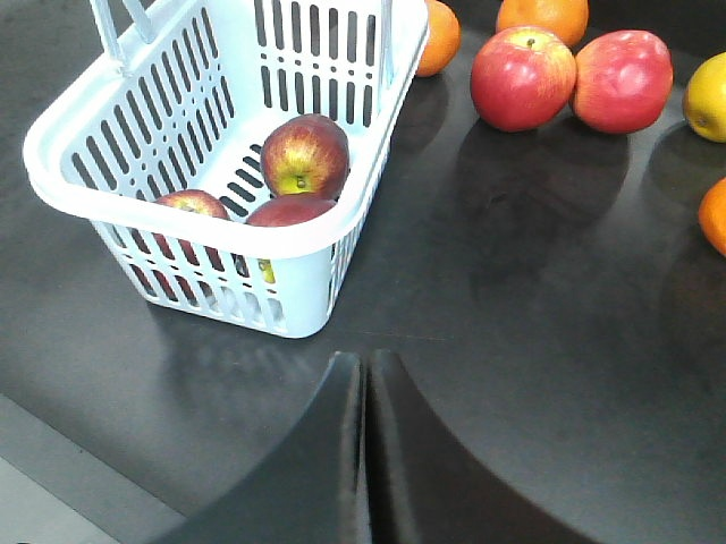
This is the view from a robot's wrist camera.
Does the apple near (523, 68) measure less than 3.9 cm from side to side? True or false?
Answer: false
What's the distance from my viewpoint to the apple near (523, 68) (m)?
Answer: 0.471
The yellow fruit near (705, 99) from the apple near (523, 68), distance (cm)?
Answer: 15.3
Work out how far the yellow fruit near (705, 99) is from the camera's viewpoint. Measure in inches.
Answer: 18.7
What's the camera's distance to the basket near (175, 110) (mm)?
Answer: 431
